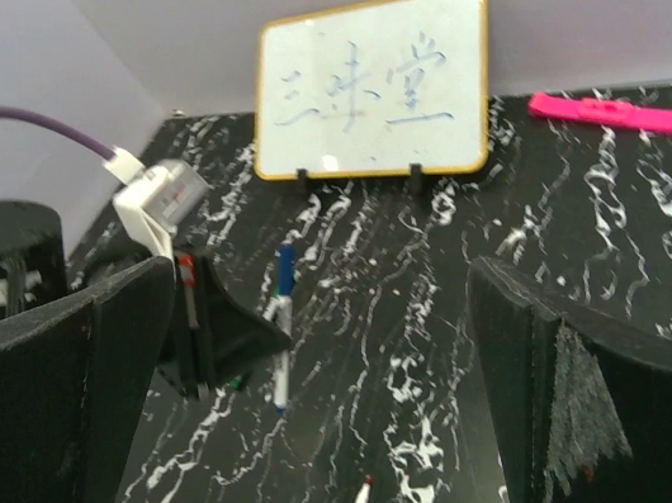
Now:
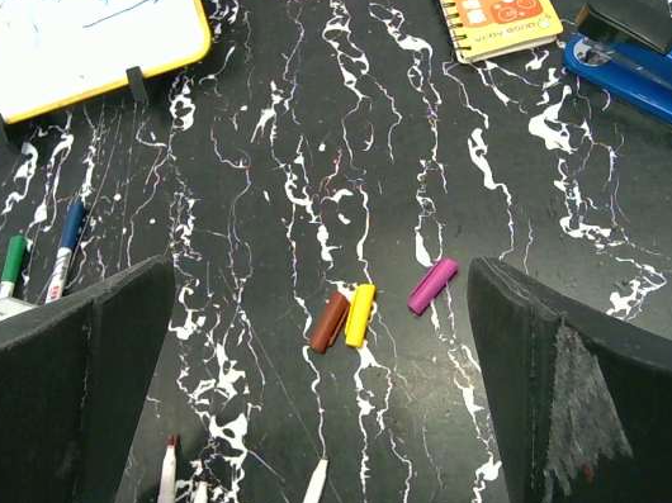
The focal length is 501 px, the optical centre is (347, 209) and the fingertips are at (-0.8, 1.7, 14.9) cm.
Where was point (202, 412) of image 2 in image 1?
[398, 468]
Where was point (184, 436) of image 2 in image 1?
[377, 481]
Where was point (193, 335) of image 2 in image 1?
[407, 400]
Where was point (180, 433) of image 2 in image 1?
[375, 478]
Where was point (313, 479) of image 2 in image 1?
out of view
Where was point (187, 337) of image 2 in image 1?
[401, 400]
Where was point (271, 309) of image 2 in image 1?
[480, 407]
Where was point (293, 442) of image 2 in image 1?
out of view
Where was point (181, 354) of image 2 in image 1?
[393, 412]
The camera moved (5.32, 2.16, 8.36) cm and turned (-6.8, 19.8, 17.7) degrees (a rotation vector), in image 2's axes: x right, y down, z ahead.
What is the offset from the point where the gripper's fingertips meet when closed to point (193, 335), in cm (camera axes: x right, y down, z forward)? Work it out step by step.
Same point in image 1: (407, 400)
Lens distortion: small
With the camera's turn undone = (407, 400) rotated by (6.8, -19.8, -17.7) degrees = (280, 335)
Shift in x = 280 − 193 = 87 px
Pixels from centre = 280 − 347 = -67 px
Depth = (focal length × move right − pixels from centre × move ahead) / shift = (501 × 5.32 − (-67) × 8.36) / 87 = (2665.32 − (-560.12)) / 87 = 3225.44 / 87 = 37.1 cm
Right of the camera = (x − centre x) × depth / focal length = (193 − 347) × 37.1 / 501 = -11.4 cm
Down from the camera = (y − centre y) × depth / focal length = (335 − 209) × 37.1 / 501 = 9.3 cm
From the fingertips = (right, down, depth) − fingertips = (-11.4, 9.3, 37.1) − (-0.8, 1.7, 14.9) = (-10.6, 7.6, 22.2) cm
Would closing now pinch that exact spot? no
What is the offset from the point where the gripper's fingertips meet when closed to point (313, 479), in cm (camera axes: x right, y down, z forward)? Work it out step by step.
Same point in image 1: out of view, so can't triangulate
Depth by eye ≈ 29.8 cm
Right of the camera = (x − centre x) × depth / focal length = (313 − 347) × 29.8 / 501 = -2.0 cm
Down from the camera = (y − centre y) × depth / focal length = (479 − 209) × 29.8 / 501 = 16.1 cm
From the fingertips = (right, down, depth) − fingertips = (-2.0, 16.1, 29.8) − (-0.8, 1.7, 14.9) = (-1.2, 14.4, 14.9) cm
Would closing now pinch that exact spot? no
